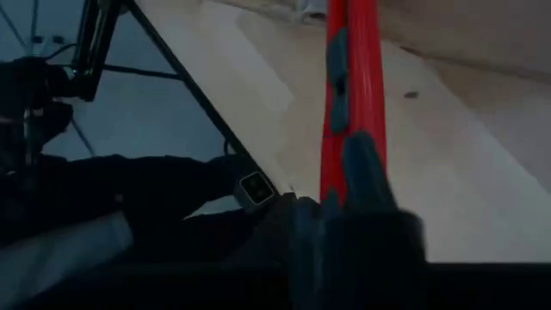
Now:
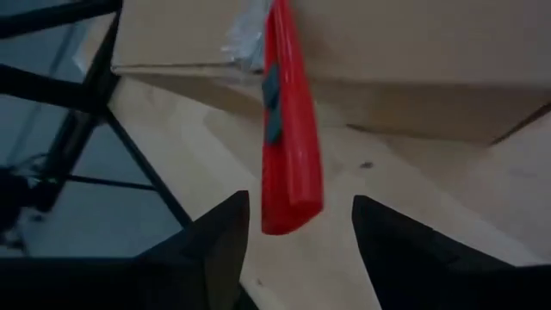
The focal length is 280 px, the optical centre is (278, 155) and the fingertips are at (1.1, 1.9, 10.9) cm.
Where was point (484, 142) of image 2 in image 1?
[542, 81]
